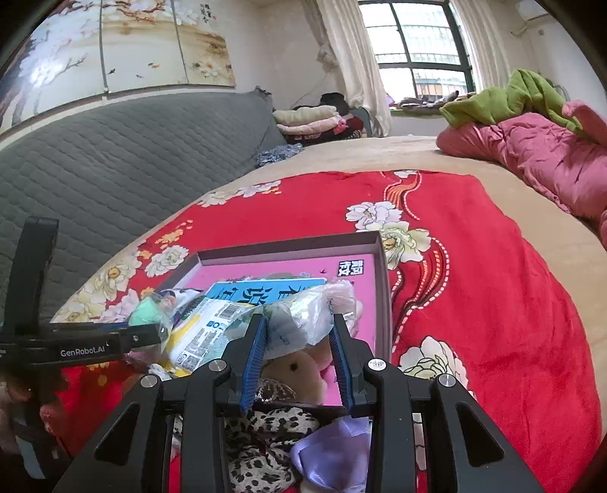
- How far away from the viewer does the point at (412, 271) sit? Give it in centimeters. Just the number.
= 24.8
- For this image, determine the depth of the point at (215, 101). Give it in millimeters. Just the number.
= 1062
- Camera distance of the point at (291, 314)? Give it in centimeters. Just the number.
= 11.0
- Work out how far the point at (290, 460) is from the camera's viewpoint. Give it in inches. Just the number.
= 4.0
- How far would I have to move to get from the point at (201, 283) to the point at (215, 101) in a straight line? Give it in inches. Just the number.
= 48.6
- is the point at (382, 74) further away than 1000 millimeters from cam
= Yes
